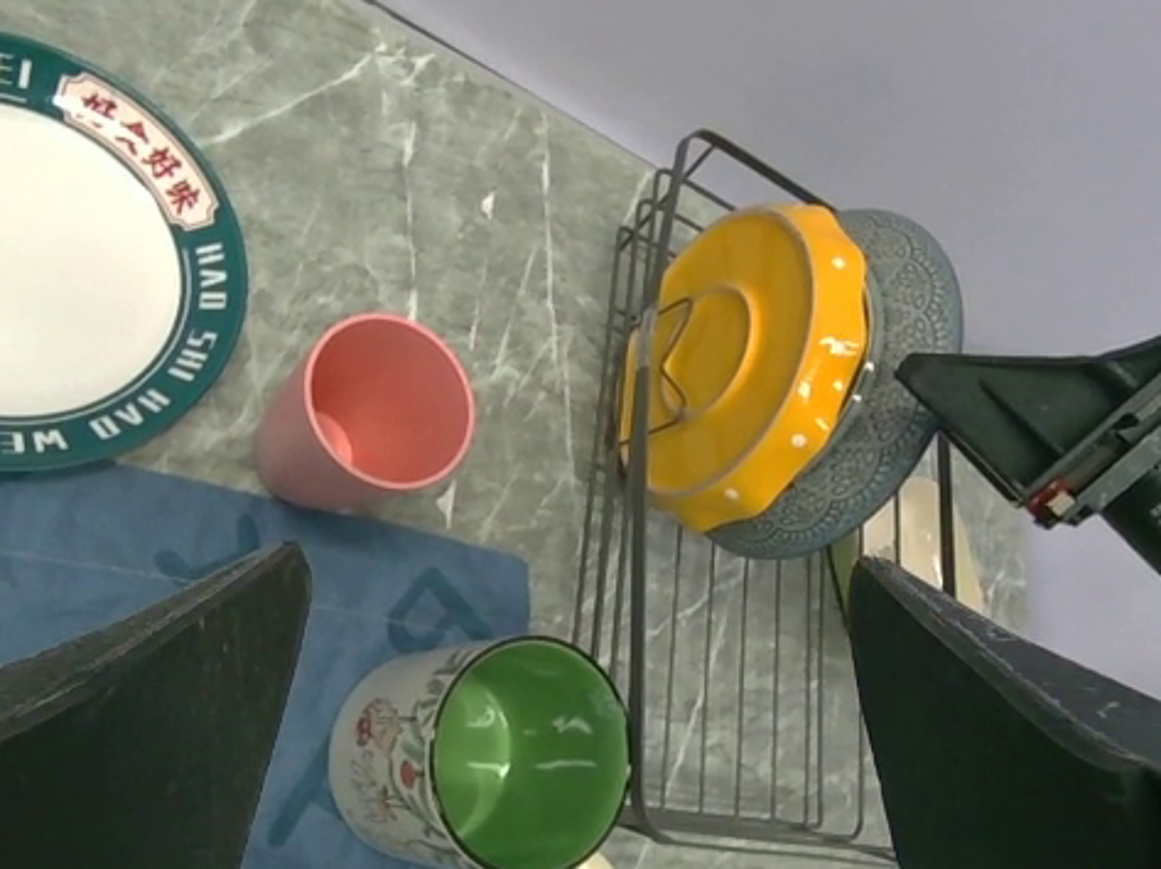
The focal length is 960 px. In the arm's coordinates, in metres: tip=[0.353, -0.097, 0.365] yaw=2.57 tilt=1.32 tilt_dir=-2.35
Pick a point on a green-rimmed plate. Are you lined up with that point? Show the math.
Green-rimmed plate: pixel (40, 249)
Spot straight below the gripper: (88, 722)
Gap right in the picture ~ -0.059 m
Gap up in the picture ~ 0.203 m
Picture right, in the arm's axes = (cos(yaw), sin(yaw)) = (cos(2.57), sin(2.57)) = (-0.841, 0.541)
Picture up, in the arm's axes = (-sin(yaw), cos(yaw)) = (-0.541, -0.841)
Move = gap right * picture right + gap up * picture up = -0.059 * (-0.841, 0.541) + 0.203 * (-0.541, -0.841) = (-0.060, -0.203) m
Goal = tip + move = (0.353, -0.097) + (-0.060, -0.203) = (0.293, -0.300) m
Distance to move = sqrt((-0.060)**2 + (-0.203)**2) = 0.212 m
Lined up (within 0.02 m)? 0.212 >= 0.02, so no
